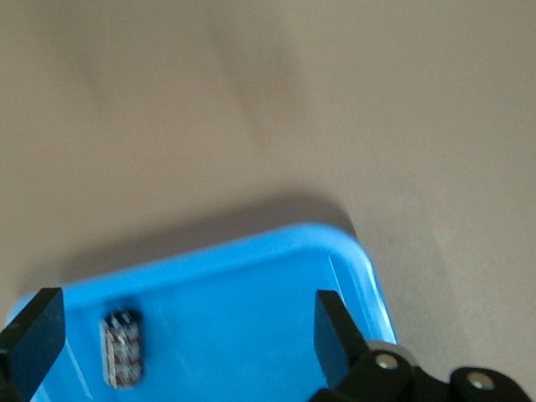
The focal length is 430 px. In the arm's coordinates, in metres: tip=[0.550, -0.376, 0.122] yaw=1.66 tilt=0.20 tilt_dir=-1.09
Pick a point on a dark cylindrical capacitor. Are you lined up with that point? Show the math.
Dark cylindrical capacitor: pixel (121, 328)
Where the gripper would land: (235, 214)
Error right in the picture ~ -0.080 m
Error up in the picture ~ -0.082 m
Picture right, in the arm's axes = (cos(yaw), sin(yaw)) = (cos(1.66), sin(1.66)) = (-0.089, 0.996)
Picture up, in the arm's axes = (-sin(yaw), cos(yaw)) = (-0.996, -0.089)
Move = error right * picture right + error up * picture up = -0.080 * (-0.089, 0.996) + (-0.082) * (-0.996, -0.089) = (0.089, -0.072) m
Target = tip + move = (0.550, -0.376) + (0.089, -0.072) = (0.639, -0.448) m
Length of the move = sqrt(0.089**2 + (-0.072)**2) = 0.114 m
Lined up (within 0.02 m)? 0.114 >= 0.02, so no
